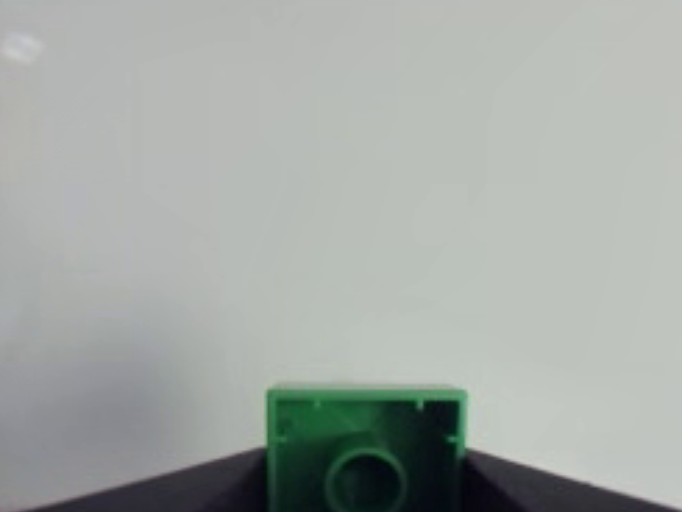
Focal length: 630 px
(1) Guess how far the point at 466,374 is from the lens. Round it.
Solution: About 26 centimetres.
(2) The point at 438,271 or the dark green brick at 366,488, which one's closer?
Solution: The dark green brick at 366,488 sits closer.
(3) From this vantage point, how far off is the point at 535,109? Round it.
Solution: About 31 centimetres from the camera.
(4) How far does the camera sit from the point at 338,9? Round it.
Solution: It's 32 centimetres away.
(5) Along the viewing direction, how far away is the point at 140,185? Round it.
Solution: About 27 centimetres from the camera.
